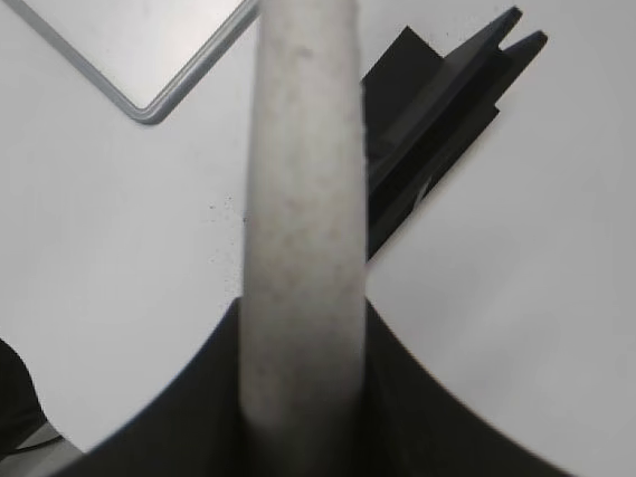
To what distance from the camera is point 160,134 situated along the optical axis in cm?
34.3

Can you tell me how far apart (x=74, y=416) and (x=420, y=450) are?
14.05 inches

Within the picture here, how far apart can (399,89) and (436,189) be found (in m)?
0.067

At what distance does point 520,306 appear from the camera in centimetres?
36.4

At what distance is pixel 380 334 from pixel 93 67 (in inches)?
11.82

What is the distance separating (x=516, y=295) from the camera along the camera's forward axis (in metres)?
0.363

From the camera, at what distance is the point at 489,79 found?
0.232 metres

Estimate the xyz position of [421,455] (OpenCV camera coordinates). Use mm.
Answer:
(12, 26, 66)

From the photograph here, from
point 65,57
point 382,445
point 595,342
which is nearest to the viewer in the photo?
point 382,445

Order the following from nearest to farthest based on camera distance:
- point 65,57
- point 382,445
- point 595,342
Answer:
point 382,445 < point 65,57 < point 595,342

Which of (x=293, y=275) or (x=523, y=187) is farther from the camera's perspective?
(x=523, y=187)

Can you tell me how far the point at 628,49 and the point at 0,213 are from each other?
1.332 ft

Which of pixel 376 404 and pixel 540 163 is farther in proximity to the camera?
pixel 540 163

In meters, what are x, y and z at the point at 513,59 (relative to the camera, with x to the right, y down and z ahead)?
(0.082, -0.075, 0.231)

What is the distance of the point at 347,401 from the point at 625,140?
13.27 inches

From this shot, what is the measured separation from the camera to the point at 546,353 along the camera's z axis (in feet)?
1.211

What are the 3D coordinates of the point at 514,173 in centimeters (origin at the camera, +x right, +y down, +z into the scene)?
(12.5, -4.1, 35.2)

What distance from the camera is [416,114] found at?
253mm

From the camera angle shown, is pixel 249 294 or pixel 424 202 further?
pixel 424 202

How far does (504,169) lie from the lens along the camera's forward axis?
35.2 cm

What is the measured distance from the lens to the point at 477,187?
0.353 meters

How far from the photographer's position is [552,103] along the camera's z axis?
34.7 centimetres
